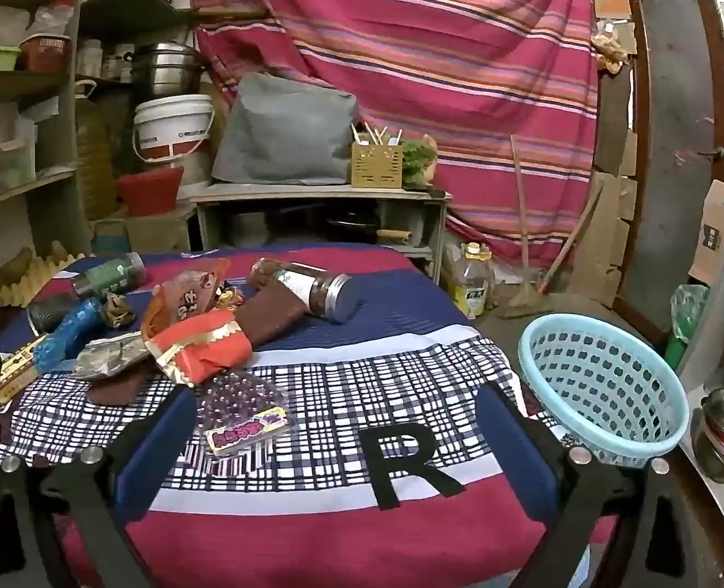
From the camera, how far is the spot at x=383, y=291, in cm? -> 47.1 centimeters.
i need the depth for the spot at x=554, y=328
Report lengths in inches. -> 15.8 inches.
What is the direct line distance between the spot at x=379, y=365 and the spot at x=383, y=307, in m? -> 0.115 meters.
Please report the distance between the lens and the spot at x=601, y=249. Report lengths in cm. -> 145.9 centimeters.
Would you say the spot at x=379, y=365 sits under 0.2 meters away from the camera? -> No.
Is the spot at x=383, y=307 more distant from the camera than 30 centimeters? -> Yes.
